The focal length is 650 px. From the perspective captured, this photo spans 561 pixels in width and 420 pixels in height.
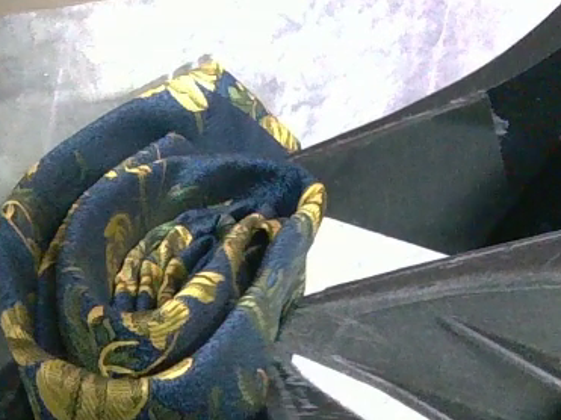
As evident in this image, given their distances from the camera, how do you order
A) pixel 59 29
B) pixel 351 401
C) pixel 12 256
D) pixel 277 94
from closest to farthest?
1. pixel 12 256
2. pixel 59 29
3. pixel 277 94
4. pixel 351 401

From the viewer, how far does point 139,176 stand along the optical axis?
0.414 feet

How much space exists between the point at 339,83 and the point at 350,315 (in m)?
0.122

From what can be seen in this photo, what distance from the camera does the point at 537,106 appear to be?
0.208 metres

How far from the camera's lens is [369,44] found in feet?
0.856

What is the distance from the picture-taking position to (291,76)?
0.222 m

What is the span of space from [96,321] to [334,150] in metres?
0.119

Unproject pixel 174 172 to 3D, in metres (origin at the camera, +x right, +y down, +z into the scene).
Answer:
(-0.022, -0.008, 0.133)

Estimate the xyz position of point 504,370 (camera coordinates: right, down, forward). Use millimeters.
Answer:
(50, 37, 154)

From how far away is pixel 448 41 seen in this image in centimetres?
32.0

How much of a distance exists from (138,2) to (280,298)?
0.088 meters

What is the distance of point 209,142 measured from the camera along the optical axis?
0.512 feet

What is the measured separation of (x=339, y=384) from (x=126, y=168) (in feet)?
0.585

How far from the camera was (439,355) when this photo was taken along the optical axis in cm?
15.2

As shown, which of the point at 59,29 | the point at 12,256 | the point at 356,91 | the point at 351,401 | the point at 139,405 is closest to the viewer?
the point at 139,405

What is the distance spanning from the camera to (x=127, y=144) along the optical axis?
142mm

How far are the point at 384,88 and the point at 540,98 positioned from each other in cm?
7.9

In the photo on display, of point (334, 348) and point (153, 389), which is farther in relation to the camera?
point (334, 348)

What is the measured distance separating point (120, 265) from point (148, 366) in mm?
28

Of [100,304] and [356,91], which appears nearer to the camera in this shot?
[100,304]

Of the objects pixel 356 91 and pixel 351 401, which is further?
pixel 351 401

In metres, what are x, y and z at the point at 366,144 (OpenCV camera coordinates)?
(0.025, -0.020, 0.205)

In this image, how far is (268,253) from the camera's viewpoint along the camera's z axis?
12.6 cm
